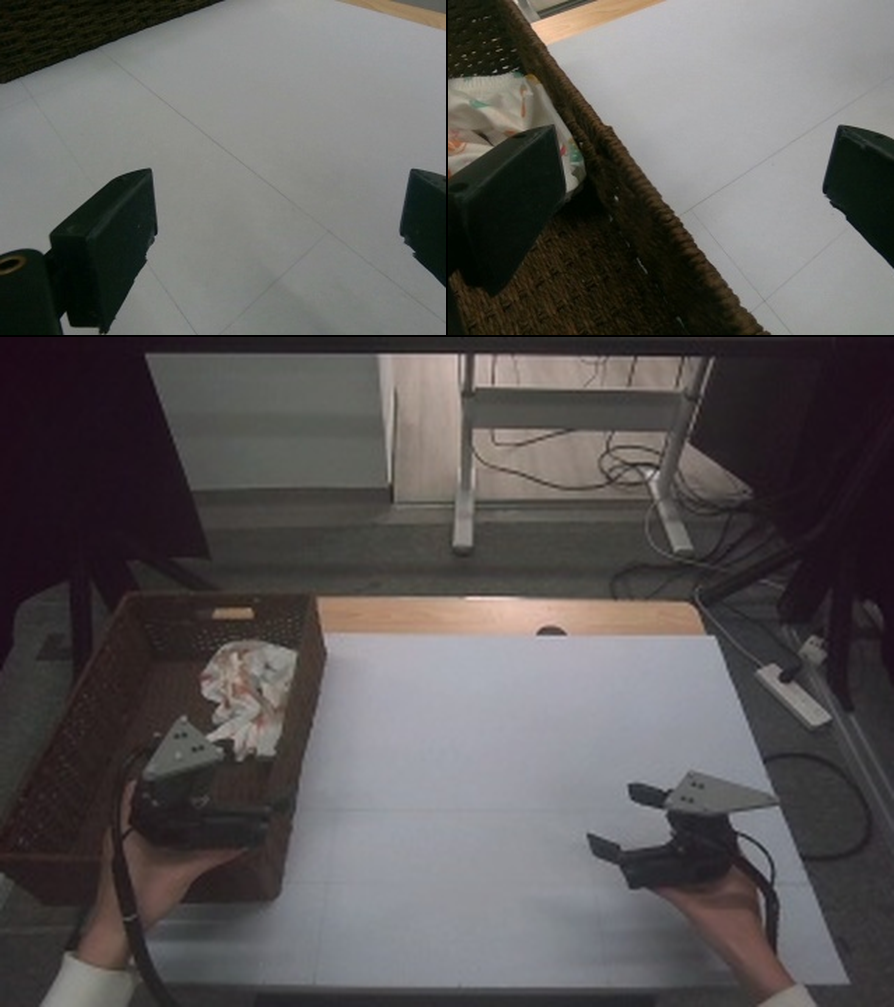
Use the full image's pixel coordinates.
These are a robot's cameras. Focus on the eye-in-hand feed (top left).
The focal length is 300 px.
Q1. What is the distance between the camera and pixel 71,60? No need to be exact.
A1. 370 mm

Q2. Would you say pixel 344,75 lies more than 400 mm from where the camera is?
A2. no

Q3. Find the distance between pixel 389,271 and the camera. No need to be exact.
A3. 158 mm

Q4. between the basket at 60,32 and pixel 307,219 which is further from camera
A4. the basket at 60,32

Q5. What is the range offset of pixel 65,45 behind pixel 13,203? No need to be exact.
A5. 134 mm

